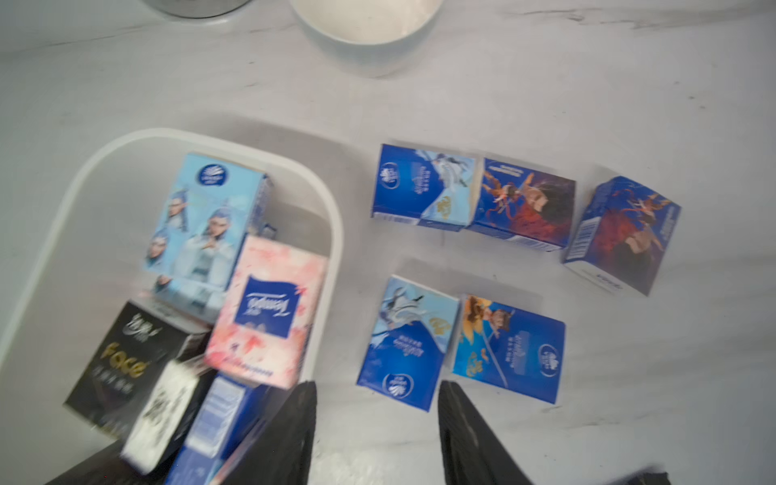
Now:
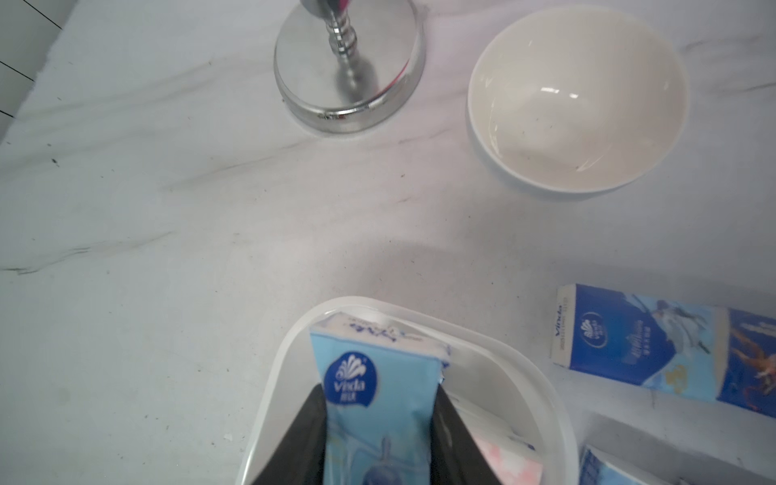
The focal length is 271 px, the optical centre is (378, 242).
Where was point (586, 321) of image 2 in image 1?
[385, 170]
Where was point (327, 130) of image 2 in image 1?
[175, 14]
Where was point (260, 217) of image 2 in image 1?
[95, 96]
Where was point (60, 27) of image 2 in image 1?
out of view
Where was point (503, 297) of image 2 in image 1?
[336, 168]
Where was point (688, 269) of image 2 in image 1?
[475, 144]
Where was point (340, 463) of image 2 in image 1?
moved
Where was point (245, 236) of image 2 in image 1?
[76, 114]
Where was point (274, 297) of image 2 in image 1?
hidden
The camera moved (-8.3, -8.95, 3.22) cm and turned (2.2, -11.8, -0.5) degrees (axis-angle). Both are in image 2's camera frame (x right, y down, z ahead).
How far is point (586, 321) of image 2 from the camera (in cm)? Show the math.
Match in image 1: (385, 170)
Lens distortion: small
Corrected for the turn = (385, 170) rotated by (-2.2, 11.8, 0.5) degrees = (442, 180)
Parallax in x = 442 - 586 = -144 px
Pixels from centre = 442 - 378 = 64 px
Depth = (focal length · move right - pixels from centre · move ahead) / parallax = (271 · (-8.3) - 64 · 3.22) / (-144) = (-2249.3 - 206.08) / (-144) = -2455.38 / (-144) = 17.1 cm
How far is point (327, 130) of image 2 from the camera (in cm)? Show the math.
Match in image 1: (175, 14)
Lens distortion: small, but non-square pixels can throw off triangulation
Depth by eye ≈ 26.1 cm
